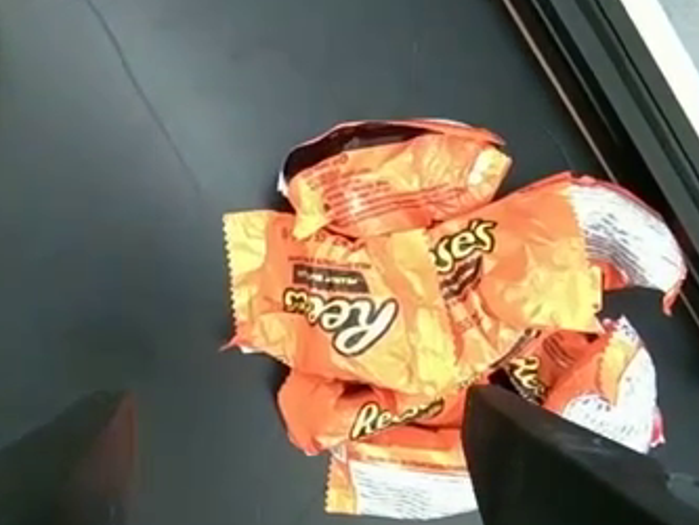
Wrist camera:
> farther from camera: the surface at (309, 471) or the surface at (525, 418)? Answer in a sentence.
Of the pair the surface at (309, 471) and the surface at (525, 418), the one farther out is the surface at (309, 471).
> farther from camera: the surface at (47, 448) or the surface at (192, 221)? Answer in a sentence.
Of the pair the surface at (47, 448) and the surface at (192, 221), the one farther out is the surface at (192, 221).
> farther from camera: the surface at (618, 271) or the surface at (513, 248)? Answer in a sentence.
Of the pair the surface at (618, 271) and the surface at (513, 248), the one farther out is the surface at (618, 271).
